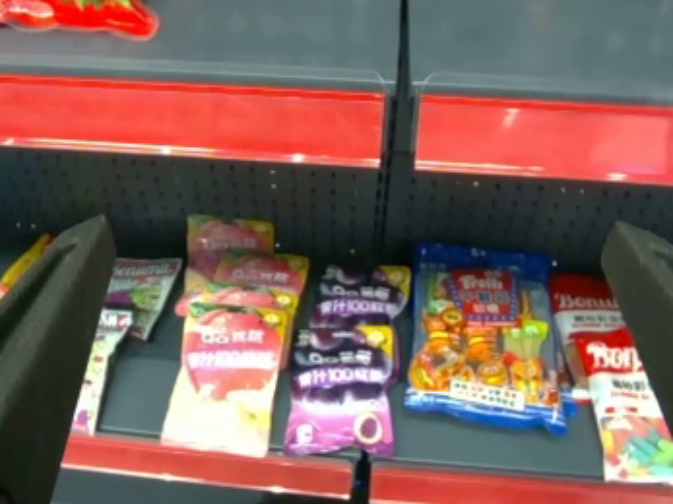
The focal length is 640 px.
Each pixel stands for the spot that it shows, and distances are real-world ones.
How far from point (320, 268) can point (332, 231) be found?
49mm

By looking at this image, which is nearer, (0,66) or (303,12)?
(0,66)

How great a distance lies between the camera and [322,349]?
69.6cm

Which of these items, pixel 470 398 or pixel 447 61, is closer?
pixel 447 61

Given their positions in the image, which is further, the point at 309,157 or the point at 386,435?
the point at 386,435

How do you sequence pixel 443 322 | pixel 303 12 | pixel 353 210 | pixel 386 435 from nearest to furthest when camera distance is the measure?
pixel 303 12 < pixel 386 435 < pixel 443 322 < pixel 353 210

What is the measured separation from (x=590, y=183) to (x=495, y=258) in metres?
0.14

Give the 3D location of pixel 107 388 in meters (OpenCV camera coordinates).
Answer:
(-0.240, 0.145, 0.665)

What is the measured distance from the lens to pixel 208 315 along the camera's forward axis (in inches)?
27.35

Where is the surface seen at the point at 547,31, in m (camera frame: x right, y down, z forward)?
(0.129, -0.133, 0.400)

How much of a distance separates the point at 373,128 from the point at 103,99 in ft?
0.49

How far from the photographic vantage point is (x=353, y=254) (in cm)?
82.1

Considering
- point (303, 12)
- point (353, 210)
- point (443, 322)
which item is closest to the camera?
point (303, 12)

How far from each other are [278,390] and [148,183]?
1.015 ft

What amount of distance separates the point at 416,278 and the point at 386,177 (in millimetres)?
122

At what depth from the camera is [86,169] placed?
779mm

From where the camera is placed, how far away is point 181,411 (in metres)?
0.64

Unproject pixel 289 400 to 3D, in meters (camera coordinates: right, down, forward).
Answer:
(-0.047, 0.154, 0.657)

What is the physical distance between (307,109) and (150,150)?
0.300 ft

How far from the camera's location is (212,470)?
2.043 ft

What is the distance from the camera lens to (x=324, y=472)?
61.4 centimetres

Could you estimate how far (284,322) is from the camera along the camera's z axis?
0.69 m

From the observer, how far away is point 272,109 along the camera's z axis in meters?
0.35
